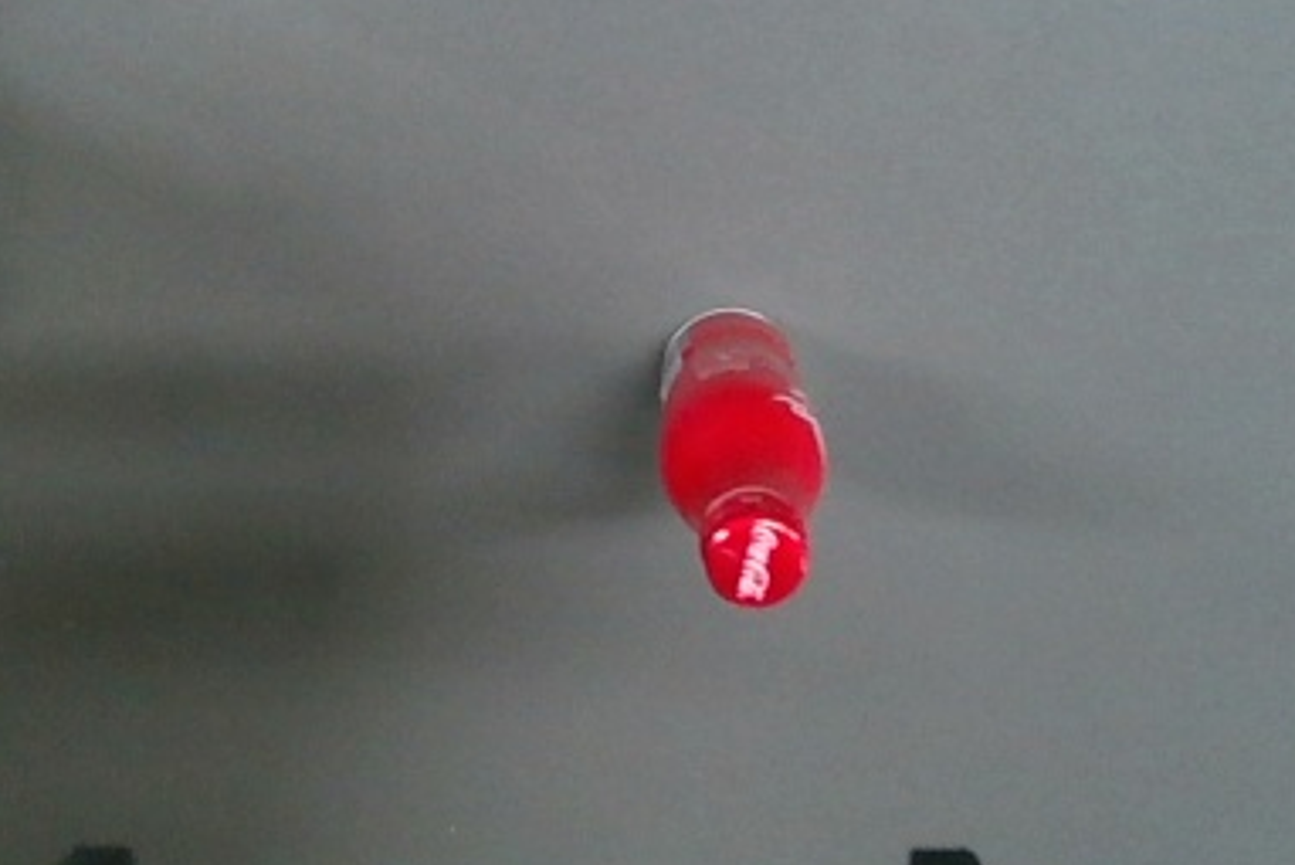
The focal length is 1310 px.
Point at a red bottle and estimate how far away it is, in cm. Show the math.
Pixel: (744, 439)
Endpoints: (662, 457), (825, 457)
Apparent span = 825 - 662 = 163 px
Actual span ≈ 5.1 cm
Depth = focal length * actual span / apparent span = 1310 * 5.1 / 163 = 41.0 cm
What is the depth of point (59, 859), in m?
0.612
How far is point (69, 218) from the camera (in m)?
0.519
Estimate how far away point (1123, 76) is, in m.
0.484
